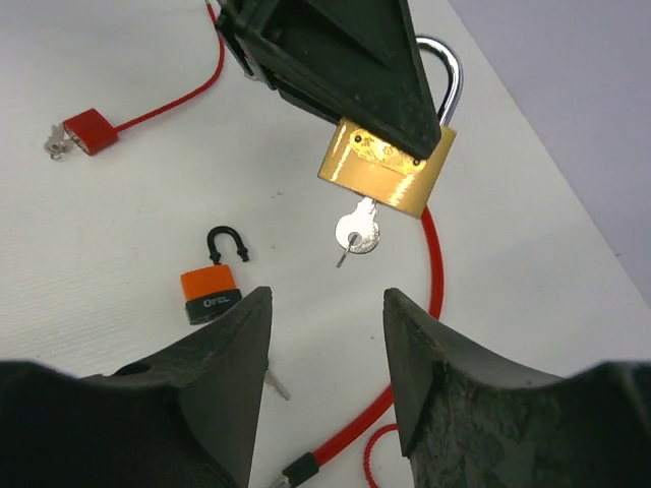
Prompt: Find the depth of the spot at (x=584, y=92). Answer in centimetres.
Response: 53.3cm

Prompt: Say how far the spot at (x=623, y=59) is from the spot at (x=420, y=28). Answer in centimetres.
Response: 27.7cm

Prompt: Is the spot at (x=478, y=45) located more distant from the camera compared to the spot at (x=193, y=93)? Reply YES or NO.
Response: YES

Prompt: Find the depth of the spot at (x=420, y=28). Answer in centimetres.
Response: 61.4cm

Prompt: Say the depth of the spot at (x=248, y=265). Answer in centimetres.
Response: 36.9cm

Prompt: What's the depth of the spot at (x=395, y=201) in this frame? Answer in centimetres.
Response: 16.1cm

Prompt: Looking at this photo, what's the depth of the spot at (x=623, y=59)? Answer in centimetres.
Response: 48.5cm

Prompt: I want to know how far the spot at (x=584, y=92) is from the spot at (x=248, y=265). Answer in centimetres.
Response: 50.5cm

